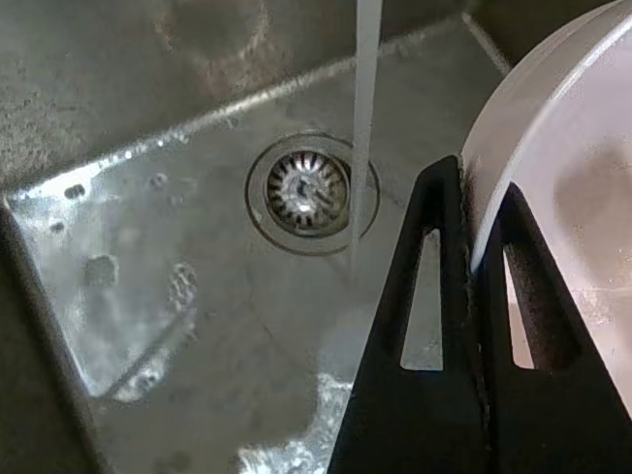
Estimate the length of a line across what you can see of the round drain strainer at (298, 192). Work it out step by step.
Real size ≈ 11.0 cm
Edges: (298, 135), (298, 252)
Size in pixels = 252 − 135 = 117 px
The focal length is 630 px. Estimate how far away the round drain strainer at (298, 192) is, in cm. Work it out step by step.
Distance from the camera = focal length × real size ÷ size in pixels = 630 × 11.0 ÷ 117 = 59.2 cm
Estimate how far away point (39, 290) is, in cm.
50.1
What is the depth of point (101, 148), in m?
0.52
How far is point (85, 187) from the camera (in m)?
0.53
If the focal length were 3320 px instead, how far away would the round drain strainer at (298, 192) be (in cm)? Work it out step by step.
Distance from the camera = focal length × real size ÷ size in pixels = 3320 × 11.0 ÷ 117 = 312.1 cm
